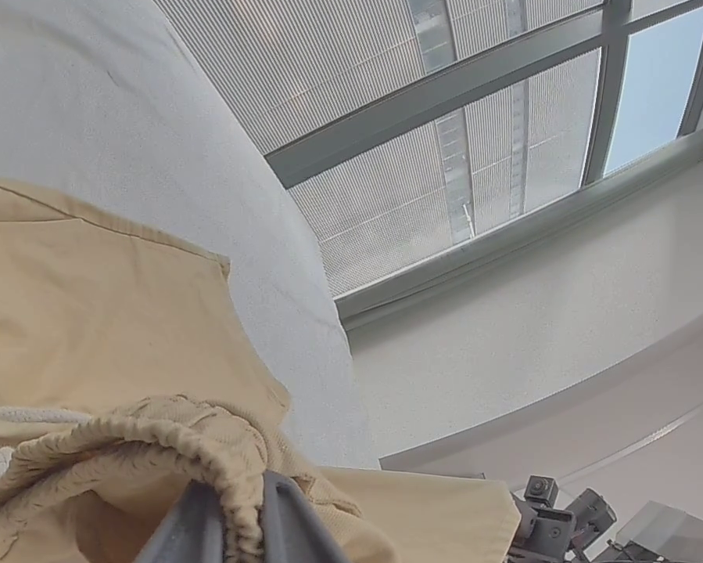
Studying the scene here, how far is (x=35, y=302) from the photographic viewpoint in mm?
186

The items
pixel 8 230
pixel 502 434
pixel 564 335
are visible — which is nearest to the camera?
pixel 8 230

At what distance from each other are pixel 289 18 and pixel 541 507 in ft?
4.334

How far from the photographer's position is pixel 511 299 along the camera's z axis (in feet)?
7.375

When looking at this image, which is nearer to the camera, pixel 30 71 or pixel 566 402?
pixel 30 71

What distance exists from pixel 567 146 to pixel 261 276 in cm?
194.6

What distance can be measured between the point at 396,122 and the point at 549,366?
1.465 m

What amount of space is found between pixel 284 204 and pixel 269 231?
418mm

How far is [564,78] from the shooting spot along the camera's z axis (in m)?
1.626

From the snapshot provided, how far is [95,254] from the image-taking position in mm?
279

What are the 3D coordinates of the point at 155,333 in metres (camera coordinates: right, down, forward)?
(-0.173, 0.049, 0.332)

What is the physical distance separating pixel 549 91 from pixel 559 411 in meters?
1.888

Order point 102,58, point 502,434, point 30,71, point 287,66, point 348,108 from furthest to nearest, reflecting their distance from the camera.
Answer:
point 502,434
point 348,108
point 287,66
point 102,58
point 30,71

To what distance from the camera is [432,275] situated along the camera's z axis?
2221 mm

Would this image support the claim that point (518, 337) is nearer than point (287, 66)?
No

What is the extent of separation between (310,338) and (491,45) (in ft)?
4.439

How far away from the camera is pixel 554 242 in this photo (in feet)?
7.529

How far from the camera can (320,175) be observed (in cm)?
158.8

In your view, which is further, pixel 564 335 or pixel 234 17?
pixel 564 335

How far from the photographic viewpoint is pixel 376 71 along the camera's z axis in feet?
4.610

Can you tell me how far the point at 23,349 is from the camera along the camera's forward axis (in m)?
0.160

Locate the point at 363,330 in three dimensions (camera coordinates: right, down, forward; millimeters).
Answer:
(70, 274, 2349)

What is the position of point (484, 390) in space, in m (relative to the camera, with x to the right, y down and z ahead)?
(0.706, 0.557, 2.128)
